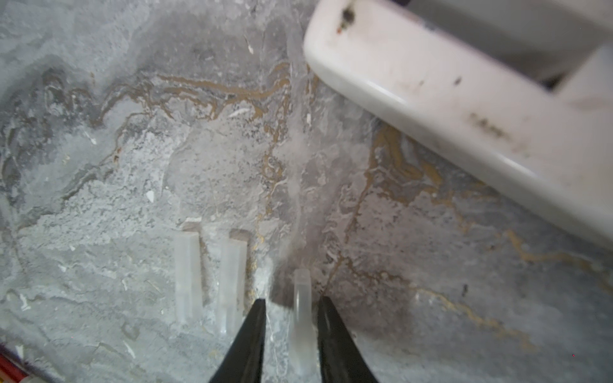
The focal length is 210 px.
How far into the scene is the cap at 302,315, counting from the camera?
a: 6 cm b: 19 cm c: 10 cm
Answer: c
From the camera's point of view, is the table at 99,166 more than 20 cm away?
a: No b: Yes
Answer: a
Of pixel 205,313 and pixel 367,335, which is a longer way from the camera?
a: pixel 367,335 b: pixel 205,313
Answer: b
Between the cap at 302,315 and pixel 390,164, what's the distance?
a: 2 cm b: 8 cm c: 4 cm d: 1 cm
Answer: b
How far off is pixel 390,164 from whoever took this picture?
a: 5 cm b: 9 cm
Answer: b
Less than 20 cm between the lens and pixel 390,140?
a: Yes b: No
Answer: a
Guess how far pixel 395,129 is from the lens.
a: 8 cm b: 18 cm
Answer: a
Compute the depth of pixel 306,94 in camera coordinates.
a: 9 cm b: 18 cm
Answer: a
